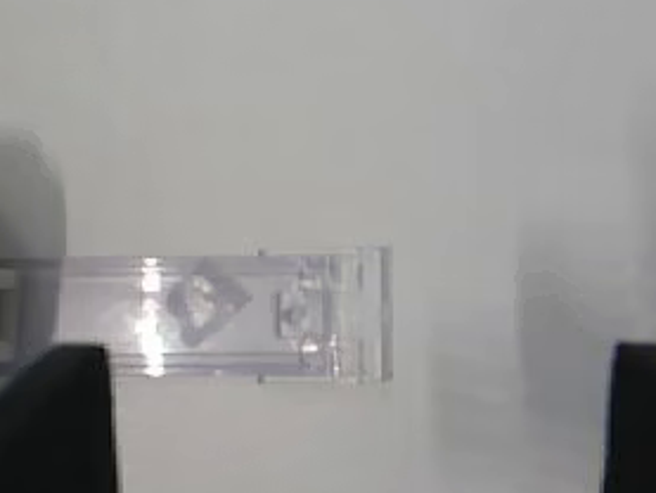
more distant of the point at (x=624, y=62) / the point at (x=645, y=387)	The point at (x=624, y=62).
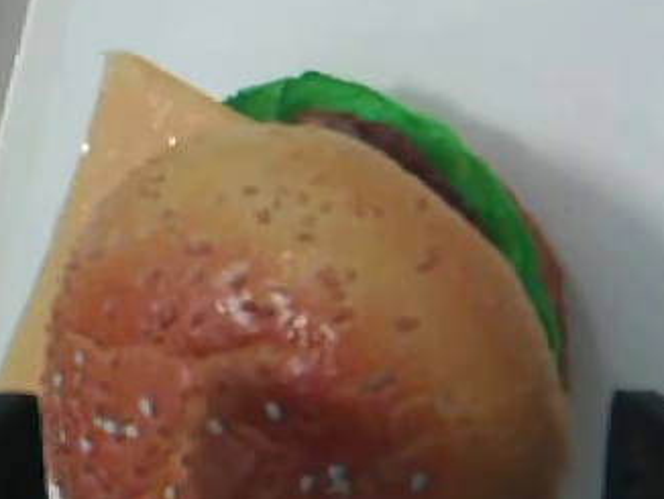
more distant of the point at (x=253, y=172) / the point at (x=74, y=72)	The point at (x=74, y=72).
